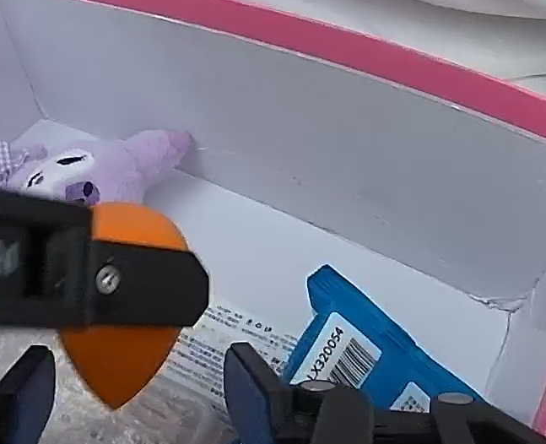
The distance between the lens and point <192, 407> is 20.6cm.
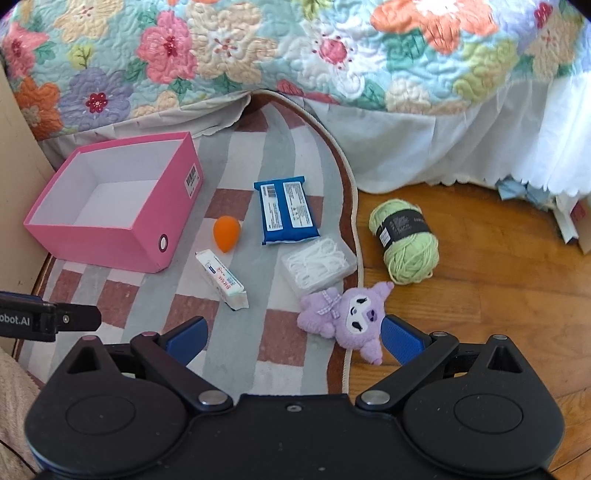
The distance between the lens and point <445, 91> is 27.5cm.
